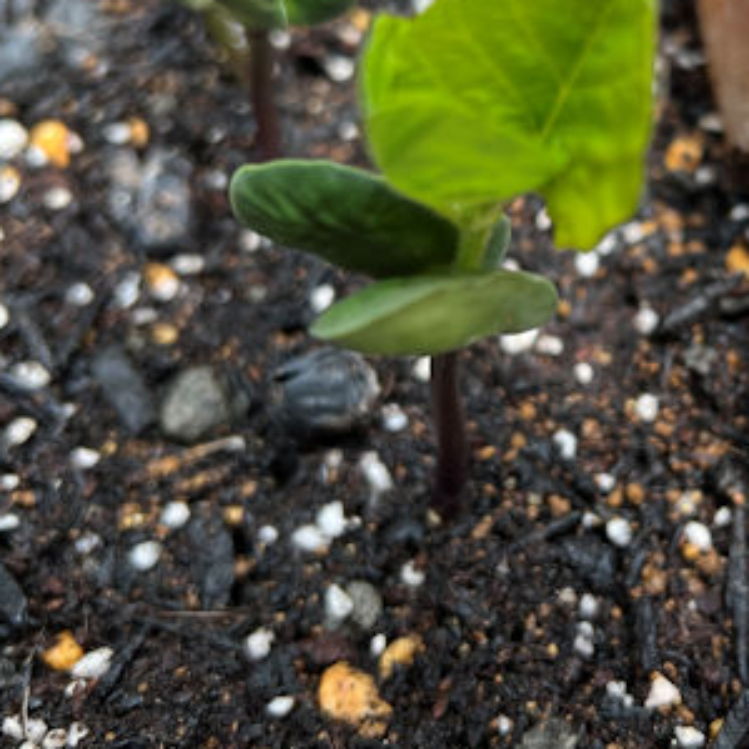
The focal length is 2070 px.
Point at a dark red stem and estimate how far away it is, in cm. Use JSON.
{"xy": [449, 434], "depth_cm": 25.2}
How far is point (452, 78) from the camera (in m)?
0.197
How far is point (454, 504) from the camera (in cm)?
26.3
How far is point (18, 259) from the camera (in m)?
0.285
